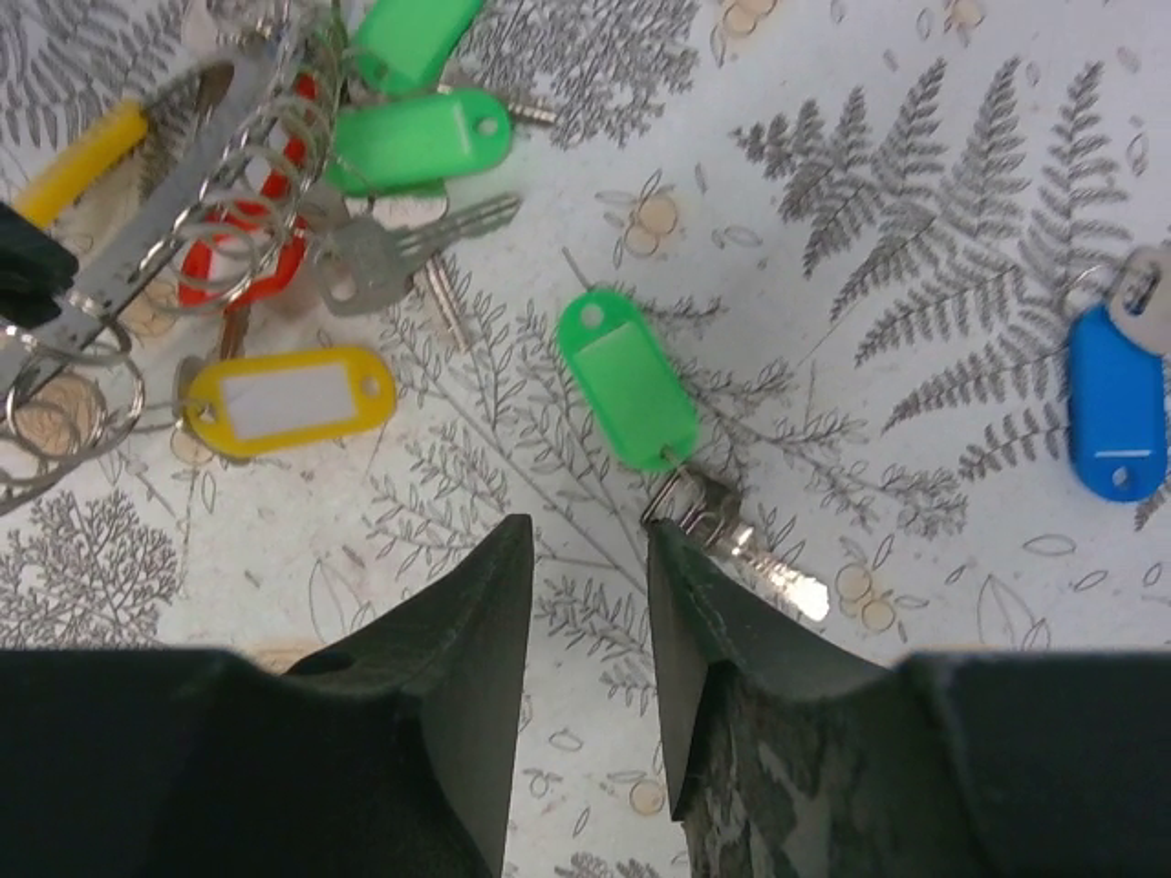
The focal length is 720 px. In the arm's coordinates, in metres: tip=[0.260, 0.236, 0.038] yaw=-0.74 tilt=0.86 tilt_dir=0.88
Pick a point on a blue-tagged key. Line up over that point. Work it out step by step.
Blue-tagged key: pixel (1117, 379)
Where the gripper would land: (597, 517)
Error right in the picture ≈ 0.125 m
Error up in the picture ≈ 0.035 m
Picture right, in the arm's axes = (cos(yaw), sin(yaw)) = (cos(-0.74), sin(-0.74)) = (0.738, -0.674)
Picture up, in the arm's axes = (-sin(yaw), cos(yaw)) = (0.674, 0.738)
Move = error right · picture right + error up · picture up = 0.125 · (0.738, -0.674) + 0.035 · (0.674, 0.738) = (0.116, -0.058) m
Goal = tip + move = (0.260, 0.236) + (0.116, -0.058) = (0.376, 0.178) m
Distance to move = √(0.116² + (-0.058)²) = 0.130 m
Lined up already (within 0.02 m)? 0.130 ≥ 0.02, so no
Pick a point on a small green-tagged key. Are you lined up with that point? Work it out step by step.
Small green-tagged key: pixel (619, 366)
Where the gripper would land: (597, 517)
Error right in the picture ≈ 0.005 m
Error up in the picture ≈ 0.039 m
Picture right, in the arm's axes = (cos(yaw), sin(yaw)) = (cos(-0.74), sin(-0.74)) = (0.738, -0.674)
Picture up, in the arm's axes = (-sin(yaw), cos(yaw)) = (0.674, 0.738)
Move = error right · picture right + error up · picture up = 0.005 · (0.738, -0.674) + 0.039 · (0.674, 0.738) = (0.030, 0.025) m
Goal = tip + move = (0.260, 0.236) + (0.030, 0.025) = (0.290, 0.261) m
Distance to move = √(0.030² + 0.025²) = 0.039 m
Lined up (within 0.02 m)? 0.039 ≥ 0.02, so no
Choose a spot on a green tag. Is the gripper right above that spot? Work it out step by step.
Green tag: pixel (405, 37)
Where the gripper would land: (597, 517)
Error right in the picture ≈ -0.048 m
Error up in the picture ≈ 0.120 m
Picture right, in the arm's axes = (cos(yaw), sin(yaw)) = (cos(-0.74), sin(-0.74)) = (0.738, -0.674)
Picture up, in the arm's axes = (-sin(yaw), cos(yaw)) = (0.674, 0.738)
Move = error right · picture right + error up · picture up = -0.048 · (0.738, -0.674) + 0.120 · (0.674, 0.738) = (0.045, 0.121) m
Goal = tip + move = (0.260, 0.236) + (0.045, 0.121) = (0.305, 0.357) m
Distance to move = √(0.045² + 0.121²) = 0.129 m
Lined up (within 0.02 m)? 0.129 ≥ 0.02, so no
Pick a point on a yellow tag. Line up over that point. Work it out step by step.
Yellow tag: pixel (249, 406)
Where the gripper would land: (597, 517)
Error right in the picture ≈ -0.075 m
Error up in the picture ≈ 0.027 m
Picture right, in the arm's axes = (cos(yaw), sin(yaw)) = (cos(-0.74), sin(-0.74)) = (0.738, -0.674)
Picture up, in the arm's axes = (-sin(yaw), cos(yaw)) = (0.674, 0.738)
Move = error right · picture right + error up · picture up = -0.075 · (0.738, -0.674) + 0.027 · (0.674, 0.738) = (-0.037, 0.070) m
Goal = tip + move = (0.260, 0.236) + (-0.037, 0.070) = (0.223, 0.306) m
Distance to move = √((-0.037)² + 0.070²) = 0.079 m
Lined up already (within 0.02 m)? 0.079 ≥ 0.02, so no
